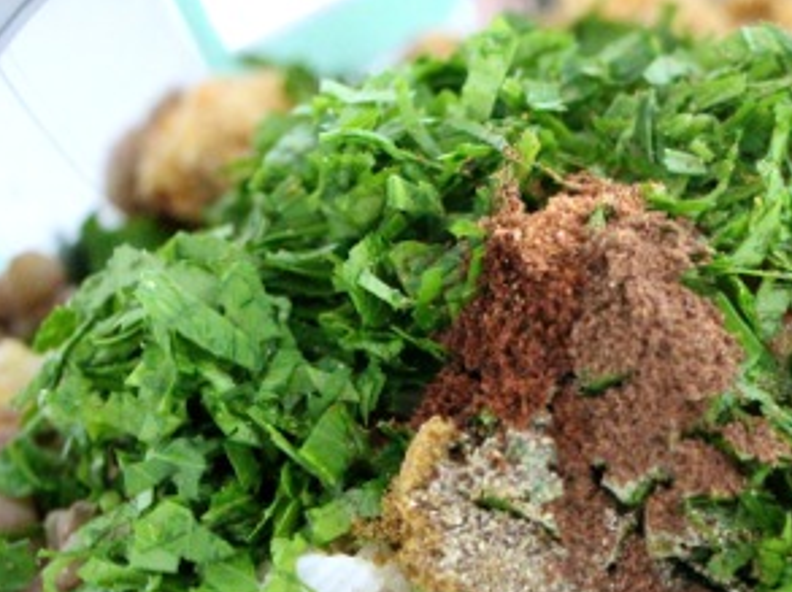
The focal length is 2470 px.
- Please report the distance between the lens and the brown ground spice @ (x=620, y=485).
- 203 mm.
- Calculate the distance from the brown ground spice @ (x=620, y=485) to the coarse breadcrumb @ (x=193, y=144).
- 83 mm.
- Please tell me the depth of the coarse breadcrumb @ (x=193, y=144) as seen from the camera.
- 262 mm.
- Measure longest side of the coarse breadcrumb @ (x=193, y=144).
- 22 mm.
